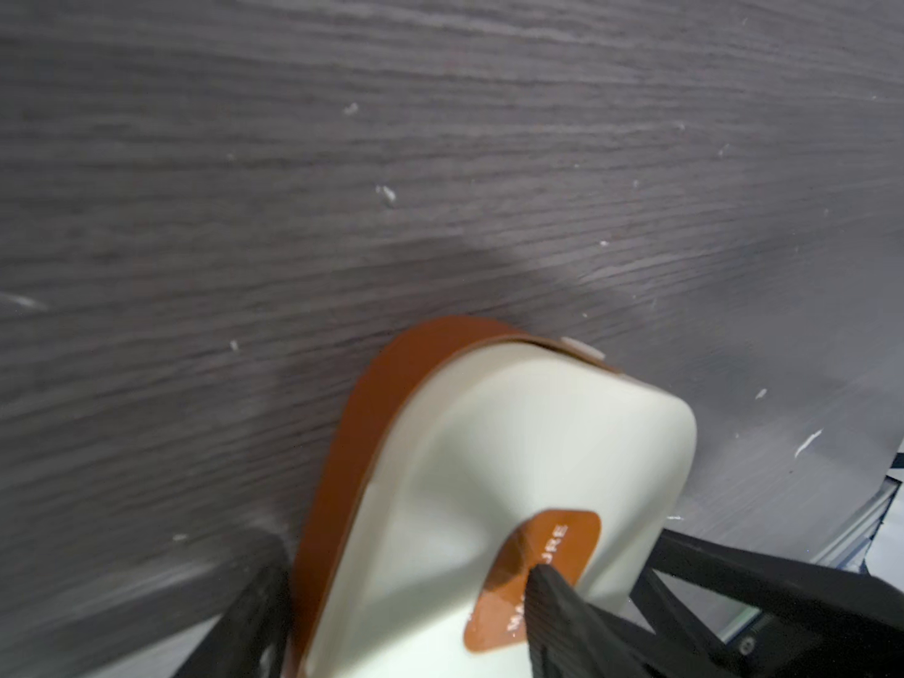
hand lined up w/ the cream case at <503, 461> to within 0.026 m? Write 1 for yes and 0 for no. 0
